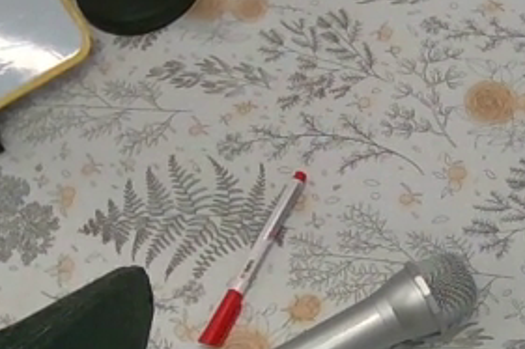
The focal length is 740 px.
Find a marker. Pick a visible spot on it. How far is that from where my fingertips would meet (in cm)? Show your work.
Where the fingertips would meet: pixel (356, 281), depth ≈ 14.9 cm
Marker: pixel (227, 310), depth ≈ 50.0 cm
Forward = object depth - fingertip depth = 50.0 - 14.9 = 35.1 cm
Right of the fingertips ≈ -9.1 cm
Down from the fingertips ≈ 6.5 cm
Total distance = sqrt(forward^2 + right^2 + down^2) = sqrt(35.1^2 + (-9.1)^2 + 6.5^2) = 36.8 cm
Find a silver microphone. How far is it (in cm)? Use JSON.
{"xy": [426, 301], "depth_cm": 45.2}
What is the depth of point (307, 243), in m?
0.527
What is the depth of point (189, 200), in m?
0.551
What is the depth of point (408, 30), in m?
0.601
